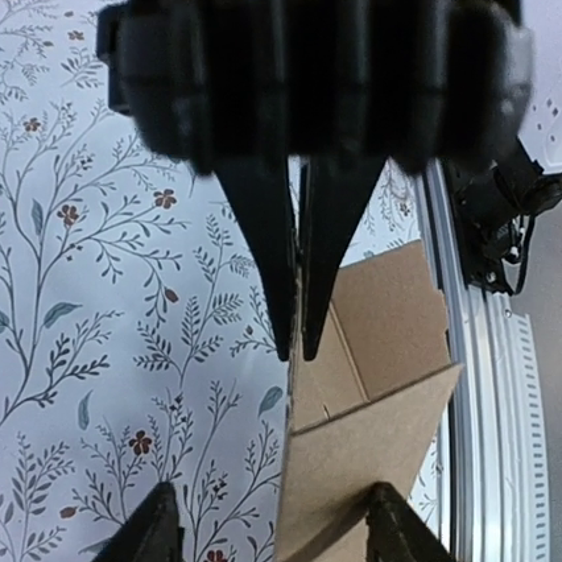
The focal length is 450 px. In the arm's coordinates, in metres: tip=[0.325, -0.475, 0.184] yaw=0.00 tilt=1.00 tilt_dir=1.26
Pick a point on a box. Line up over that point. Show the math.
Box: at (343, 439)
Spot straight below the gripper: (274, 506)
Offset right in the image ≈ -0.001 m
Offset up in the image ≈ 0.012 m
Image right, in the arm's axes = (cos(yaw), sin(yaw)) = (cos(0.00), sin(0.00)) = (1.000, 0.000)
Image up, in the arm's axes = (-sin(yaw), cos(yaw)) = (0.000, 1.000)
Move = offset right * image right + offset up * image up = -0.001 * (1.000, 0.000) + 0.012 * (0.000, 1.000) = (-0.001, 0.012) m
Target = tip + move = (0.325, -0.475) + (-0.001, 0.012) = (0.324, -0.463) m
Length of the move = sqrt((-0.001)^2 + 0.012^2) = 0.012 m
Lined up before the move (within 0.02 m)? 0.012 < 0.02, so yes
